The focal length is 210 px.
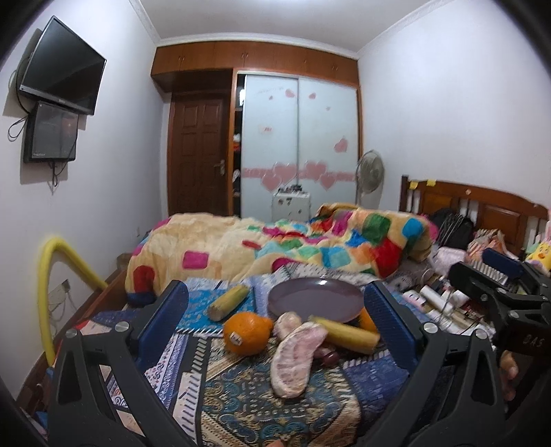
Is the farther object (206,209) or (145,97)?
(206,209)

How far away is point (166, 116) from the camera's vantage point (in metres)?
2.419

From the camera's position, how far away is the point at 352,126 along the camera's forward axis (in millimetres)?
2281

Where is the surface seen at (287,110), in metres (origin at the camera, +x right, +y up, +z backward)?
(0.119, 1.243, -2.144)

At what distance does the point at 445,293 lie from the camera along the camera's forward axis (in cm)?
58.1

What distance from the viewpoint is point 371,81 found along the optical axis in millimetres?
1917

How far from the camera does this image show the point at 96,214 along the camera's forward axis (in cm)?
114.3

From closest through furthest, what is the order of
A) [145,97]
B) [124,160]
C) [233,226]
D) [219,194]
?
[233,226], [124,160], [145,97], [219,194]

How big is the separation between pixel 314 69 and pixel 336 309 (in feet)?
8.582

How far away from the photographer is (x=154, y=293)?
636 millimetres

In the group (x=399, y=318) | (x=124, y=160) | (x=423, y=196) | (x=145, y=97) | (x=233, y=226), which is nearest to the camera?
(x=399, y=318)

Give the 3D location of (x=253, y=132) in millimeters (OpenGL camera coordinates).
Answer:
(-244, 974, -2154)

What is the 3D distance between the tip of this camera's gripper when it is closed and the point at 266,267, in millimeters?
532

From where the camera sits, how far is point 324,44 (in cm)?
190.5

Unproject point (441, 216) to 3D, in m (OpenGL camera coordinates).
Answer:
(1.115, 0.033, -1.114)

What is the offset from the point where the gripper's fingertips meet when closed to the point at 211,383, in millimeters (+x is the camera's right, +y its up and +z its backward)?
(-82, -170, -70)

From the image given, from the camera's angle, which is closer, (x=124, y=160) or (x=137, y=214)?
(x=124, y=160)

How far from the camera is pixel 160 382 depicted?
18.2 cm

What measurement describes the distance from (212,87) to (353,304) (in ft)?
9.788

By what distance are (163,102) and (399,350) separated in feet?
10.872

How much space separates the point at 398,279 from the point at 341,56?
273.4 centimetres

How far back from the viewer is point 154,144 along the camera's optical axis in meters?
2.293

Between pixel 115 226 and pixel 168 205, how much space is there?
129.8 centimetres

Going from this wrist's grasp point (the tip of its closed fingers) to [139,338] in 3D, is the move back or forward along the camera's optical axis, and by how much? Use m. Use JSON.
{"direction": "back", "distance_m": 0.071}

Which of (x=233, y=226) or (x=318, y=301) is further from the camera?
(x=233, y=226)

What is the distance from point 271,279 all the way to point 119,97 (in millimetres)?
1963

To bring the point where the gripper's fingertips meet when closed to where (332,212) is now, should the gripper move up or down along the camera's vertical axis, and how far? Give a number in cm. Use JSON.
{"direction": "up", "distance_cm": 9.4}
